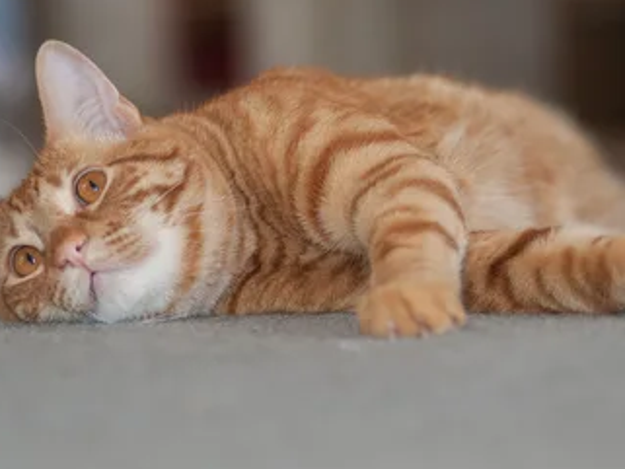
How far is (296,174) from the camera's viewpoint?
1661mm

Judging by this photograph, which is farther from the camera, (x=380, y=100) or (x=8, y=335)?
(x=380, y=100)

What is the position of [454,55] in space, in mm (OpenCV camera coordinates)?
(823, -1037, 7722)

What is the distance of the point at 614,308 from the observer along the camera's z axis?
1.48 metres

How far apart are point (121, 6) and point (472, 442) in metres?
5.61

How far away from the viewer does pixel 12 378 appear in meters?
1.15

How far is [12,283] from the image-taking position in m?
1.71

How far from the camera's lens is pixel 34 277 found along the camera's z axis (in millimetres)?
1668

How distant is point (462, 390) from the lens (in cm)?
103

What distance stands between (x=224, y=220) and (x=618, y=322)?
0.54m

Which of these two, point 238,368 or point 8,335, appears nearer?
point 238,368

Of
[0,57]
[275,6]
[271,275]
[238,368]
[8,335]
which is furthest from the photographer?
[275,6]

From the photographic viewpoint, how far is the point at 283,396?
104cm

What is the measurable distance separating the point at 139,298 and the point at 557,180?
774mm

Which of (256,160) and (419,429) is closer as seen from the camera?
(419,429)

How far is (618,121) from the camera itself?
290 inches

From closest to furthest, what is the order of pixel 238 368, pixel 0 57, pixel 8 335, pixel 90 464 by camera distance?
1. pixel 90 464
2. pixel 238 368
3. pixel 8 335
4. pixel 0 57

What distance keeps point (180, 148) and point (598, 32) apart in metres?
6.11

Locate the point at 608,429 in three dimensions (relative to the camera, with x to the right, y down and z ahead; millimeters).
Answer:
(202, 133, 915)

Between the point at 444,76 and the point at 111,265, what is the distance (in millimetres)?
875

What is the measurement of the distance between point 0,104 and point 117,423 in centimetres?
453

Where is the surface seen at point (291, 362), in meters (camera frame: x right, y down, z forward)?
(-0.02, 0.11, 1.17)

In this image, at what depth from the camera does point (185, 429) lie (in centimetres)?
96
